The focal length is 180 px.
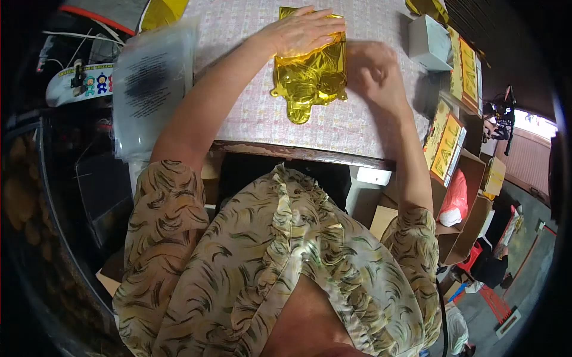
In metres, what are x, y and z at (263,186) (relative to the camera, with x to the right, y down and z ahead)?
(-0.030, 0.015, 0.302)

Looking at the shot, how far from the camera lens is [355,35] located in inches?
10.86

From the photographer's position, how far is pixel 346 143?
1.111ft

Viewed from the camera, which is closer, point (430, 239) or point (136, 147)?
point (430, 239)

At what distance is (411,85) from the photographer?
0.30 metres

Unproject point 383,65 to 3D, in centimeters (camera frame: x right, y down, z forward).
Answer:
(15.9, -17.5, 21.4)

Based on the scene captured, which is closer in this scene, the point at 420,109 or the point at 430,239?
the point at 430,239

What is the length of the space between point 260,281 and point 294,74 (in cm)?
32.6

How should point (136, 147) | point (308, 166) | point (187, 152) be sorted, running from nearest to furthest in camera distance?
point (187, 152) → point (136, 147) → point (308, 166)

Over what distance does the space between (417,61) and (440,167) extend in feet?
0.91

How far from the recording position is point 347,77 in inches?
11.85

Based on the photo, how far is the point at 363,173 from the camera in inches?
36.92

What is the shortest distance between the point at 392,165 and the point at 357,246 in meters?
0.23

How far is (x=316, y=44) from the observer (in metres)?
0.27

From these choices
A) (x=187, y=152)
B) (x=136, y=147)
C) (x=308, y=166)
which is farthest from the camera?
(x=308, y=166)

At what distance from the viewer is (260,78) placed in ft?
0.99

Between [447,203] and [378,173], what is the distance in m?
0.47

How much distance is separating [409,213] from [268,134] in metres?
0.32

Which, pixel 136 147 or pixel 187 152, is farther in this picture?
pixel 136 147

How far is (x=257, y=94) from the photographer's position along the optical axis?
0.31 metres

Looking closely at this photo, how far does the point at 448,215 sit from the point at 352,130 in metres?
0.90

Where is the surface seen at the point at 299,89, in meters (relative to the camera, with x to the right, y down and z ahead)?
(0.032, -0.162, 0.309)

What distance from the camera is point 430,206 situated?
0.28 metres
